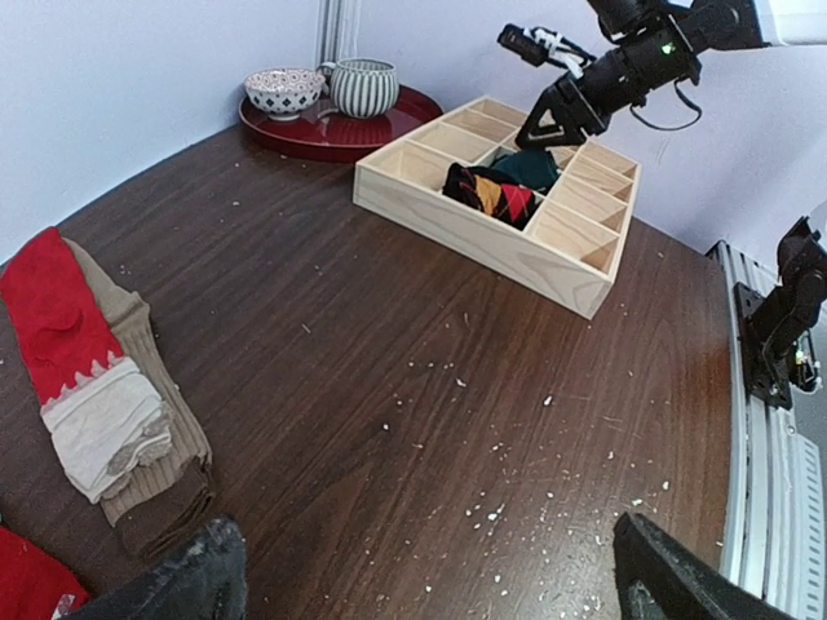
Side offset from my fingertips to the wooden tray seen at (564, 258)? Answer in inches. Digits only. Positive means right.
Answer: 4.5
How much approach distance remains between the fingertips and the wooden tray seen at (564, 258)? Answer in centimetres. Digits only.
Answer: 28.9
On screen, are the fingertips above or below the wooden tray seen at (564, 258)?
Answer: below
